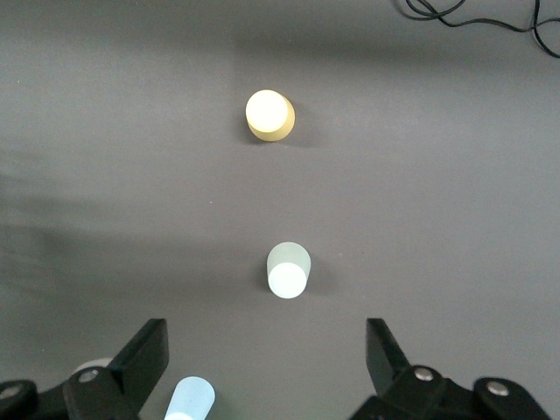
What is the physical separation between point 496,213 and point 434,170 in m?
0.128

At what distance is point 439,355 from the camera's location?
0.596 metres

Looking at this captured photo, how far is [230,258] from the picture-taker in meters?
0.583

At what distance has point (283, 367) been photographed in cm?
61.3

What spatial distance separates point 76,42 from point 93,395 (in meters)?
0.610

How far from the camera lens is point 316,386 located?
61.6cm

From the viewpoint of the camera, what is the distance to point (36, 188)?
57.7 cm

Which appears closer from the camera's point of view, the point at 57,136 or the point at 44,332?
the point at 57,136

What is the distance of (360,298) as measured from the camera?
1.920 feet

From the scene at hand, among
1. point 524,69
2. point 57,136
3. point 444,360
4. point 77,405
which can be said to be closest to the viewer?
point 77,405

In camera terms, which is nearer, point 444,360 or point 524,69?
point 524,69

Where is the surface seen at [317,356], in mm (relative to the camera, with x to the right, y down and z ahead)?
(63, 261, 606)

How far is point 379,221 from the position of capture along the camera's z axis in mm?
562

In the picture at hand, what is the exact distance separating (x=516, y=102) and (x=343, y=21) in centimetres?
29.8

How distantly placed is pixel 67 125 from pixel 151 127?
143 mm

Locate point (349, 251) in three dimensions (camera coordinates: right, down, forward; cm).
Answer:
(11.3, 6.8, 57.2)

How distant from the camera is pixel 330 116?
0.538m

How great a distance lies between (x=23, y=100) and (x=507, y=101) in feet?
2.560

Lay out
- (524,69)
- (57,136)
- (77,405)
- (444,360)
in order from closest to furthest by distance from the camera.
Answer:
1. (77,405)
2. (524,69)
3. (57,136)
4. (444,360)

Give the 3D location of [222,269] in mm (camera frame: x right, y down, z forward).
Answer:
(-103, 100, 586)

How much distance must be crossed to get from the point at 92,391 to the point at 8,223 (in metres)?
0.651

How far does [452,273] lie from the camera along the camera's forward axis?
57.1cm

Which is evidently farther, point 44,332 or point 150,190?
point 44,332
